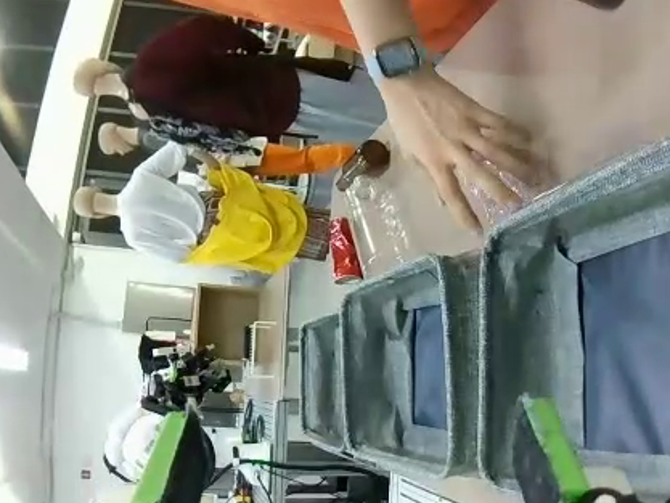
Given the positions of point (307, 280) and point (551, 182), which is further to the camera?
point (307, 280)

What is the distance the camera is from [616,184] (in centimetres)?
34.8

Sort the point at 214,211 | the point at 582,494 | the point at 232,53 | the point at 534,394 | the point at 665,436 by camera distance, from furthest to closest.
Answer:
the point at 214,211
the point at 232,53
the point at 534,394
the point at 665,436
the point at 582,494

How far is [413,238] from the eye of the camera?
855 mm

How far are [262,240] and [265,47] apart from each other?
94.8cm

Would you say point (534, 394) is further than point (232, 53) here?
No

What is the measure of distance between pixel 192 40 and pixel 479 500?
5.992 feet

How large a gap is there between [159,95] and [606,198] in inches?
72.78

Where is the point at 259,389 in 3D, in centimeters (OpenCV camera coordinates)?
(-33.6, 61.2, 252.8)

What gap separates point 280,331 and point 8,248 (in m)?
2.671

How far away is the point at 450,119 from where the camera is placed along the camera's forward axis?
540 millimetres

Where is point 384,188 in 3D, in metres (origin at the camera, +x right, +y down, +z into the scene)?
(0.085, -0.108, 0.999)

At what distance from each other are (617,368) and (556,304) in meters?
0.089

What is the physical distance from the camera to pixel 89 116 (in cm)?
521.0

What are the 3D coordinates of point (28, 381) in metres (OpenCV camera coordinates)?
(-2.571, 1.074, 4.336)

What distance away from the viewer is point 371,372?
781mm

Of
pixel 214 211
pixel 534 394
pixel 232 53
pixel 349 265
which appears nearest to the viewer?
pixel 534 394

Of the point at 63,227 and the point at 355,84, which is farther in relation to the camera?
the point at 63,227

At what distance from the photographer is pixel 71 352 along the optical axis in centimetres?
516.4

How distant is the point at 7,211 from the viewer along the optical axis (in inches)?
147.47

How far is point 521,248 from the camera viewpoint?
0.485 metres

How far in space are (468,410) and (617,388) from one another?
14.4 cm

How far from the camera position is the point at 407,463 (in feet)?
1.996
